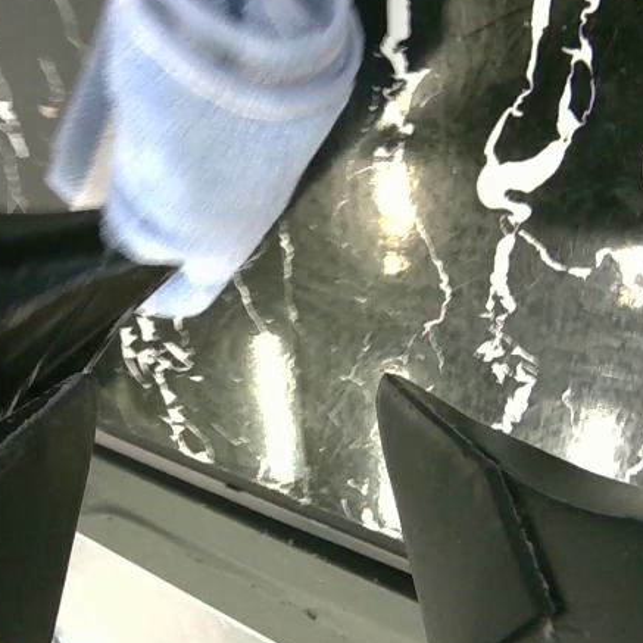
Q: Is my end effector aligned on the light blue towel at pixel [225, 58] inside 4 centimetres?
A: no
Q: In the approach direction, what's the distance between the fingertips and the light blue towel at pixel [225, 58]?
A: 4.9 centimetres
